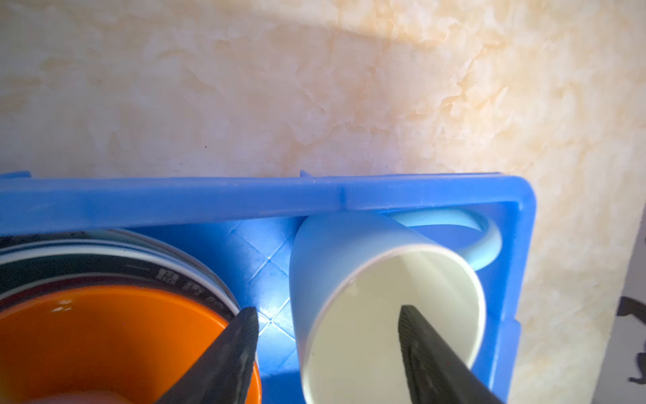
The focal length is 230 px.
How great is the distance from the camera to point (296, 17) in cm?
15.5

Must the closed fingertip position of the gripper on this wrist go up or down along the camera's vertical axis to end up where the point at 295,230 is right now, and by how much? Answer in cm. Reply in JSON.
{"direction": "up", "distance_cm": 2.5}

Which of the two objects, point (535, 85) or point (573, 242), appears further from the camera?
point (573, 242)

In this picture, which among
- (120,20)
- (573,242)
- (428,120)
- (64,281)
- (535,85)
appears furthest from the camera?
(573,242)

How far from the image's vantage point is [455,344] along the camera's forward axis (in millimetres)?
118

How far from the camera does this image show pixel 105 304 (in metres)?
0.108

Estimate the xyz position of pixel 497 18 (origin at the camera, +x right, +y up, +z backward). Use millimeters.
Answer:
(153, 146, -199)

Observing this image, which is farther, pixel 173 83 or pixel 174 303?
pixel 173 83

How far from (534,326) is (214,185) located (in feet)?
1.377

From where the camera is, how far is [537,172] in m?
0.248

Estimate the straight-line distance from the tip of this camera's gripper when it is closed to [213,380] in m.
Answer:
0.044

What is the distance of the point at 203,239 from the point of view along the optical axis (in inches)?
6.39

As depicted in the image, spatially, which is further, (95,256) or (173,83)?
(173,83)

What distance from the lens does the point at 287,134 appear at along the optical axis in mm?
167

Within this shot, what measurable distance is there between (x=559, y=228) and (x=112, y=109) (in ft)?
1.466

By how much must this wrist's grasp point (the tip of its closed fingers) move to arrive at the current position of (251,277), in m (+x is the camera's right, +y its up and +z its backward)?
(-0.057, -0.010, -0.083)

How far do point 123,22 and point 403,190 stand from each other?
0.587ft

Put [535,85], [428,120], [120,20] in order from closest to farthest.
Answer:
[120,20] → [428,120] → [535,85]

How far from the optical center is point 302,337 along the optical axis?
3.42 inches

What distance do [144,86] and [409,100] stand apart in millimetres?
190

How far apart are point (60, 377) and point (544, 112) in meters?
0.412

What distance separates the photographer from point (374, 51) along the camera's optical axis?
0.572 ft

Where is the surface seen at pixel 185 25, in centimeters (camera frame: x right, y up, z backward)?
(-8.6, 9.7, -13.9)

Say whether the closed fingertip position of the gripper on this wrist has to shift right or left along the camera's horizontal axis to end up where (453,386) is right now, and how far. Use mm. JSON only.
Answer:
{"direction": "right", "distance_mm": 33}

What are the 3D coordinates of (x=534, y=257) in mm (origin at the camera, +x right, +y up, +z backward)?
(255, -71, -273)

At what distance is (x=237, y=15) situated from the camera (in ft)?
0.476

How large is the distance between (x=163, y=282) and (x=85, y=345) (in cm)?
4.1
